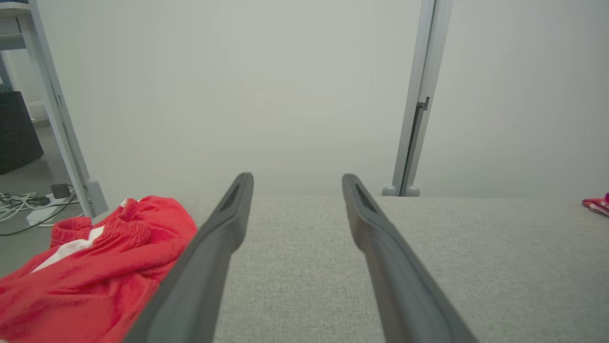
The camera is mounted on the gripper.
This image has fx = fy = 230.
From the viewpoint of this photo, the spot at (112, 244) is 24.3cm away.
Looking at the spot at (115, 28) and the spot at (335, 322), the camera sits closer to the spot at (335, 322).
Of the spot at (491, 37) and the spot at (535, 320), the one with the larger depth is the spot at (491, 37).
